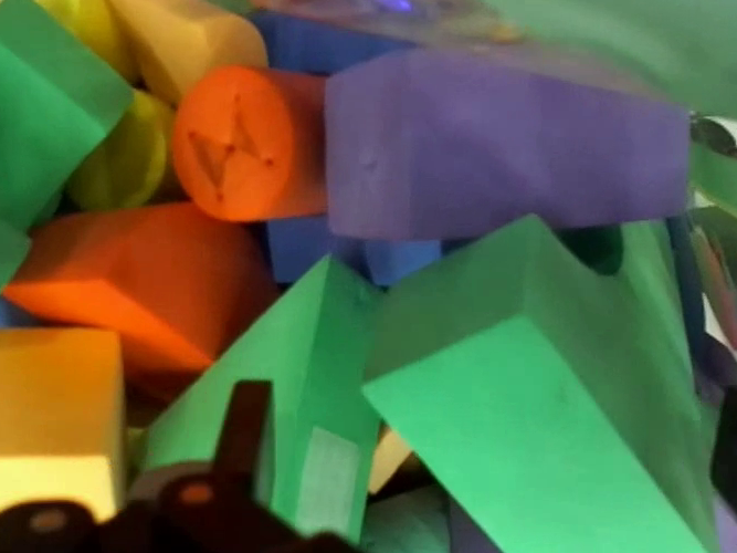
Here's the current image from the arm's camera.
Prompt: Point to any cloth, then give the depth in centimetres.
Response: I'd need a view that shows the cloth, and this one doesn't.

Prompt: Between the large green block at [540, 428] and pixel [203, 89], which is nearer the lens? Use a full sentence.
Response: When pixel [203, 89] and the large green block at [540, 428] are compared by distance to the camera, the closer is the large green block at [540, 428].

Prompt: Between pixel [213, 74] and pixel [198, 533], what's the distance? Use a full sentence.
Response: The distance of pixel [213, 74] from pixel [198, 533] is about 13.5 cm.

